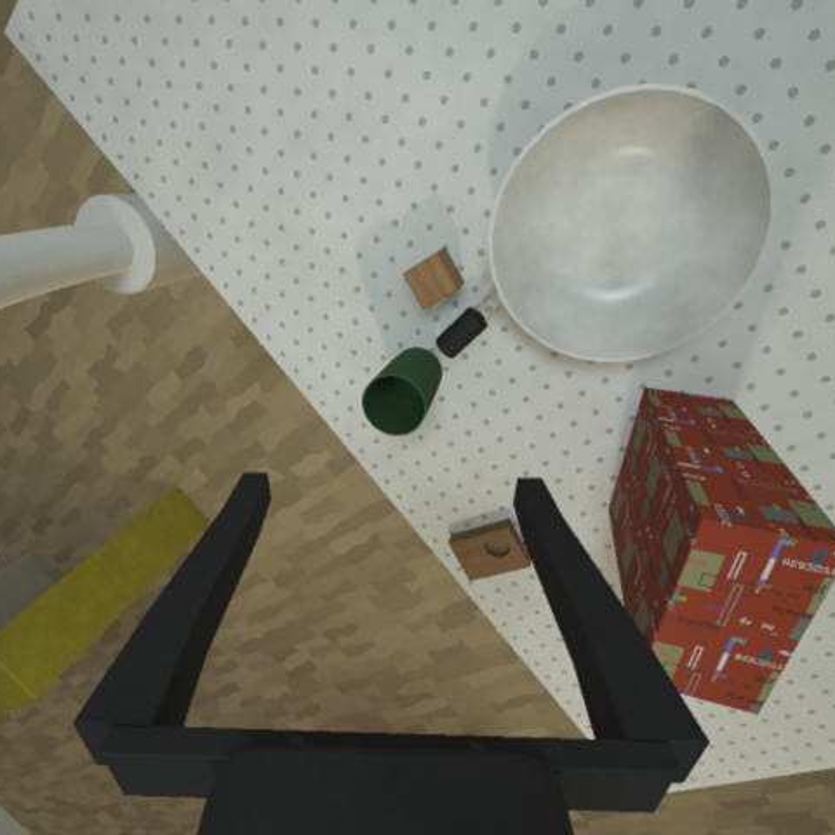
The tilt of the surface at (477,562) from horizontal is 0°.
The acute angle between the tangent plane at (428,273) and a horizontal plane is 0°.
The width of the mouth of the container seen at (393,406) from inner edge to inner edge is 1.9in.
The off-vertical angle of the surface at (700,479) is 0°.
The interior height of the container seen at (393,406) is 3.0in.
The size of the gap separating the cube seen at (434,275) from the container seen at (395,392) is 1.6in.
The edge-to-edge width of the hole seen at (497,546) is 1.0in.
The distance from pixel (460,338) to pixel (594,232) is 4.9in.
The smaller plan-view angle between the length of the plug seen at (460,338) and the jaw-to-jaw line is 49°.
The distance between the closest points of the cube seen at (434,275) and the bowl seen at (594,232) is 1.2in.
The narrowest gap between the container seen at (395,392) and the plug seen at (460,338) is 0.5in.
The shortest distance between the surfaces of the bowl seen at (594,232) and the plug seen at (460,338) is 0.9in.
